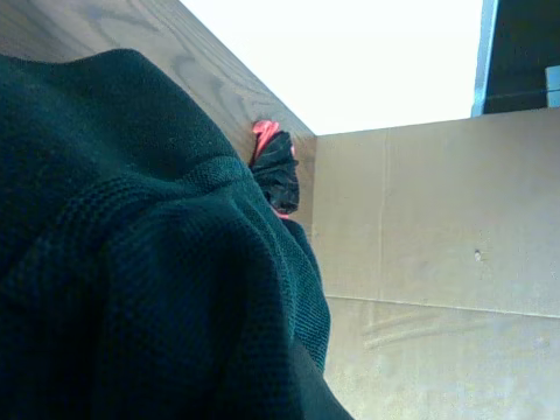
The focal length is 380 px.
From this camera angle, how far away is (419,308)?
2.739 ft

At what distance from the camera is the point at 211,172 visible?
0.091 m

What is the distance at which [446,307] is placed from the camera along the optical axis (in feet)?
2.668

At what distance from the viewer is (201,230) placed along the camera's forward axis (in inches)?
2.85

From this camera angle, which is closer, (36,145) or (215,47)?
(36,145)

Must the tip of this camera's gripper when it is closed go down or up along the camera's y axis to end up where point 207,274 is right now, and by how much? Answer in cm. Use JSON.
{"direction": "up", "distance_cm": 2.2}

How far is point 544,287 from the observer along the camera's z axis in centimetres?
74.7

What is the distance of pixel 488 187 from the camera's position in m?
0.821

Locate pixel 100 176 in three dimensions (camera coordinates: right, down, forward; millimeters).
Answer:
(-34, -6, 69)

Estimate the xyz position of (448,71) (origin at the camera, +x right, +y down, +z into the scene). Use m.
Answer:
(0.321, -0.265, 0.746)

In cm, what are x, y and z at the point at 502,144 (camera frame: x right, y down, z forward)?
(46.4, -13.8, 82.4)

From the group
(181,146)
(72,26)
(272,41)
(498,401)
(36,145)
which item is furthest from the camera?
(498,401)

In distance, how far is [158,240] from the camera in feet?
0.220

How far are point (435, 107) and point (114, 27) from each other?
2.331ft

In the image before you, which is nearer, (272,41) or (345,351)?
(272,41)

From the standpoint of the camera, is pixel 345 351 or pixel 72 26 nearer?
pixel 72 26

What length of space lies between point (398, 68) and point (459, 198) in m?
0.312

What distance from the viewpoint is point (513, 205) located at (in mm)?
793

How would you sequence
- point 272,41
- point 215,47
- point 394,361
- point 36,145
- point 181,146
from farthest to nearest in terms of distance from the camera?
point 394,361
point 272,41
point 215,47
point 181,146
point 36,145

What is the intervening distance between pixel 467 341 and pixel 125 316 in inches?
34.03

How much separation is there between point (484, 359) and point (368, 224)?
1.172ft

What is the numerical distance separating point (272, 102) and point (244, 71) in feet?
0.366

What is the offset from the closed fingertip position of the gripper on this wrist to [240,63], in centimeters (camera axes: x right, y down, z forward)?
(-6.0, -28.3, 54.5)

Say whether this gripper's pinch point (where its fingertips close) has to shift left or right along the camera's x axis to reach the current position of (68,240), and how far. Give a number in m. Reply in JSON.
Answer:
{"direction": "left", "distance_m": 0.028}

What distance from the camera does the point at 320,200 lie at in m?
0.980

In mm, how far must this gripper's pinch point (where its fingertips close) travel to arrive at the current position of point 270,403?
36

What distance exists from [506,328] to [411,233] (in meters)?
0.254
